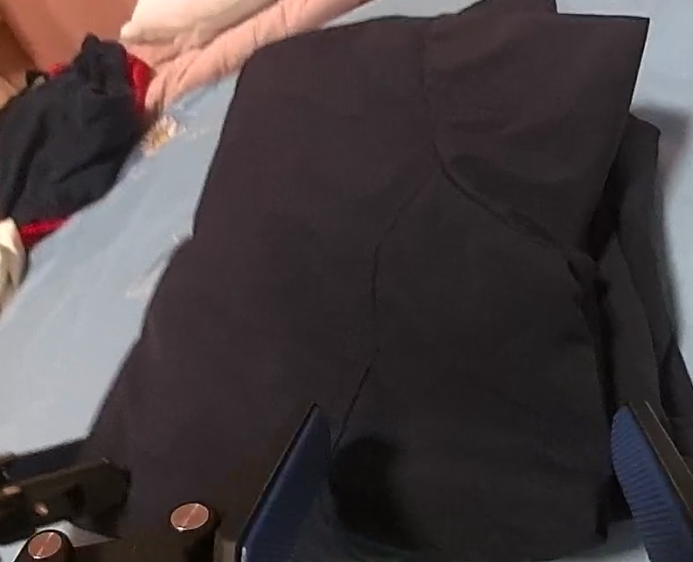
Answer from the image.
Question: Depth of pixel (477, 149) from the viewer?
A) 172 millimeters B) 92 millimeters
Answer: A) 172 millimeters

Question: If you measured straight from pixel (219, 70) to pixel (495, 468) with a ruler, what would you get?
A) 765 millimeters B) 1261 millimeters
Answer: A) 765 millimeters

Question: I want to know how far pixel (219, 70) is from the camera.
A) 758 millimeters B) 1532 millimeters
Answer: A) 758 millimeters

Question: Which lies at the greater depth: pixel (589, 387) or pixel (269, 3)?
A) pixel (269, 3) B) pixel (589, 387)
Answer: A) pixel (269, 3)

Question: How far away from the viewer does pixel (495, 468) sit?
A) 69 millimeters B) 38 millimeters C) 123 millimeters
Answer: C) 123 millimeters

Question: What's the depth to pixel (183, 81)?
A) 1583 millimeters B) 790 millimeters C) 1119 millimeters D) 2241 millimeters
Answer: B) 790 millimeters

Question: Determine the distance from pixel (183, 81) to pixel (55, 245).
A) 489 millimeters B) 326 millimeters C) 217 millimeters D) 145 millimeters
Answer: B) 326 millimeters

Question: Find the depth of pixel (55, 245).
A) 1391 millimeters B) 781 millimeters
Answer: B) 781 millimeters

